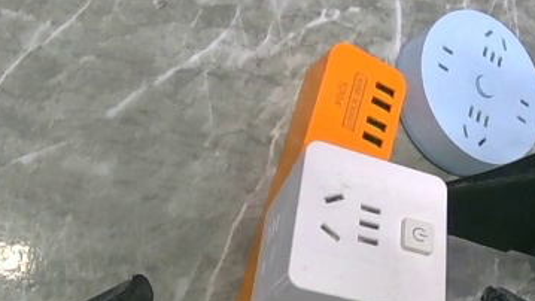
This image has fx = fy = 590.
In a mirrored copy of this image, which would be further right, the orange power strip at (350, 97) or the round light blue socket at (474, 88)?
Options: the orange power strip | the round light blue socket
the orange power strip

To have a horizontal scan of the image reach the round light blue socket at (474, 88) before the orange power strip at (350, 97), should it begin at the left or right edge?
Options: left | right
right

